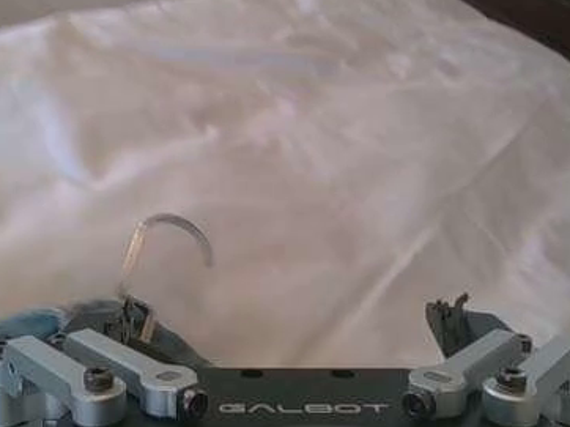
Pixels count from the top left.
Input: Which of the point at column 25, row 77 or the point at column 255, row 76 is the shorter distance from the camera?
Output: The point at column 25, row 77.
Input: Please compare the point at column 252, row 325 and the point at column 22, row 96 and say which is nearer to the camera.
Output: The point at column 252, row 325.
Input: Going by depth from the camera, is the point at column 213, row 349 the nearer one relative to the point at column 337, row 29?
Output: Yes.
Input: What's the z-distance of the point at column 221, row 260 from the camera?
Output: 46.8 cm.
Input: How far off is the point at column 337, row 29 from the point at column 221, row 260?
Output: 55.0 cm.
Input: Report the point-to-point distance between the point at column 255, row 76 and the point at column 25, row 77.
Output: 27.4 cm.
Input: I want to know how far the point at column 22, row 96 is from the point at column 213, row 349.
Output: 27.7 cm.
